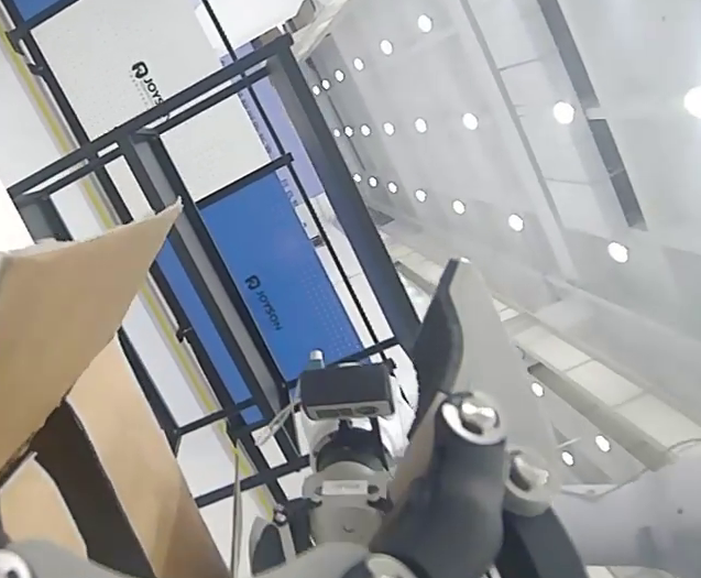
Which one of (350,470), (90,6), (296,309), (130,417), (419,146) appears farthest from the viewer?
(419,146)

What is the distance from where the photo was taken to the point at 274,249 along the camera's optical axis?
3.201m

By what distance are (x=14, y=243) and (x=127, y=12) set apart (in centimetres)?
260.4

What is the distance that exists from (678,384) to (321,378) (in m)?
6.089

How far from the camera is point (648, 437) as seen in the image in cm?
525.9

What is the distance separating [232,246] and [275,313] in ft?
1.633

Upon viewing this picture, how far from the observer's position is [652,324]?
6037mm

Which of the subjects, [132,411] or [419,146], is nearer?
[132,411]

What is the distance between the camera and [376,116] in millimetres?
6536

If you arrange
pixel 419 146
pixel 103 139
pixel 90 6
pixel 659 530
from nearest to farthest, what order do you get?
pixel 659 530, pixel 103 139, pixel 90 6, pixel 419 146

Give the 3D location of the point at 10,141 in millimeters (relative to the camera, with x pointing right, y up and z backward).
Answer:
(-1482, 654, -2017)

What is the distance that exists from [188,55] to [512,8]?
3758 millimetres

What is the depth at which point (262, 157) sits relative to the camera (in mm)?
3042

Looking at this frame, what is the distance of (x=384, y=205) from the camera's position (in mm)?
7021

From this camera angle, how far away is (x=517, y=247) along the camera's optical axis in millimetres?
6614

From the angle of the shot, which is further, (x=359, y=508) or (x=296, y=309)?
(x=296, y=309)

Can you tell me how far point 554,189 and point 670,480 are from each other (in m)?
5.574

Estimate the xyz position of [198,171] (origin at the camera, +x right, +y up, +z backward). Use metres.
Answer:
(-0.865, 0.691, -2.994)

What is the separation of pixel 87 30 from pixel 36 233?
207.5 cm

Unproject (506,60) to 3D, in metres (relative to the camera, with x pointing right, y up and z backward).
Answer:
(1.486, 2.198, -5.467)

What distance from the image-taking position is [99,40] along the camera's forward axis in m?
2.609

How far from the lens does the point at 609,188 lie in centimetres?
582.4

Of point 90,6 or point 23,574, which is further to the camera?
point 90,6
